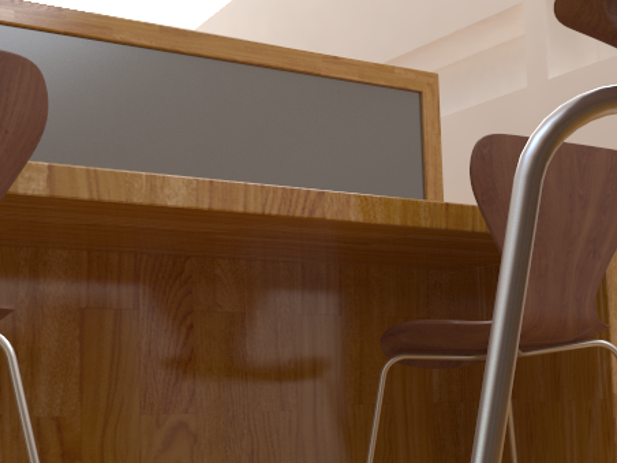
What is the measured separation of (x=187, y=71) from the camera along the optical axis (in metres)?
2.45

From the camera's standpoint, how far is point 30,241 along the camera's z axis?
2081 mm

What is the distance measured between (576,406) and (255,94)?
0.91 meters

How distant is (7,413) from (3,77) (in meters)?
0.81

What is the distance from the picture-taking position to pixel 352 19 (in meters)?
4.41

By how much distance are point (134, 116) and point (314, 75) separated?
45 cm

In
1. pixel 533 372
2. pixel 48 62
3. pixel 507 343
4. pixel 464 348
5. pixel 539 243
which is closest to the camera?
pixel 507 343

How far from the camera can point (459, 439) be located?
2.64m

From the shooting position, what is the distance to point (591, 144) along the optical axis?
3415 mm

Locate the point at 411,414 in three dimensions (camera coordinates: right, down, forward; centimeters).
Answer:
(22, 39, 258)

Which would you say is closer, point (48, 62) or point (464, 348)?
point (464, 348)

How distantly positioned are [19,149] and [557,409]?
133 centimetres

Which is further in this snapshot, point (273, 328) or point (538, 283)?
point (273, 328)

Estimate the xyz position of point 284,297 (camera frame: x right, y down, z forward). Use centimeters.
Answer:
(-5, 13, 244)

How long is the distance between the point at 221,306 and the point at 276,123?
43 cm

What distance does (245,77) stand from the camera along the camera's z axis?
8.29 feet

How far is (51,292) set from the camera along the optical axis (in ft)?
7.11

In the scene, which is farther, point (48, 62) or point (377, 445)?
point (377, 445)

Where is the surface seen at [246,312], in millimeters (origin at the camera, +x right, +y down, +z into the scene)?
(-123, 159, 2387)

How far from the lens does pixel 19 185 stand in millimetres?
1686

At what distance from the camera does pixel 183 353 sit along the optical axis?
2294 mm

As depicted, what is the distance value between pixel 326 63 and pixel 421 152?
1.01 ft

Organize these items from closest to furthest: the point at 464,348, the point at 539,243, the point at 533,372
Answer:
the point at 539,243 < the point at 464,348 < the point at 533,372
